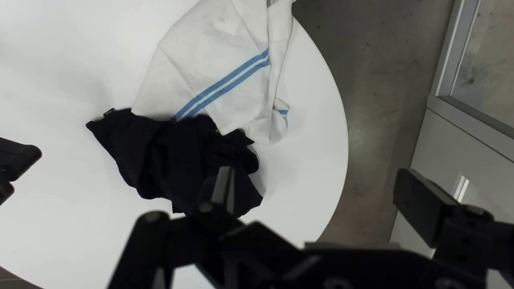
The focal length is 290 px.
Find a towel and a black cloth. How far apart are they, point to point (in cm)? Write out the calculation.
Towel: pixel (213, 76), depth: about 52.3 cm
Black cloth: pixel (168, 155), depth: about 53.9 cm
Offset across the image: about 16.3 cm
Depth offset = 53.9 - 52.3 = 1.6 cm
Distance = sqrt(offset across the image^2 + depth offset^2) = sqrt(16.3^2 + 1.6^2) = 16.4 cm
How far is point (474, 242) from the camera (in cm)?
9.1
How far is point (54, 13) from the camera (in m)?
0.48
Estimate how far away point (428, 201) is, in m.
0.13
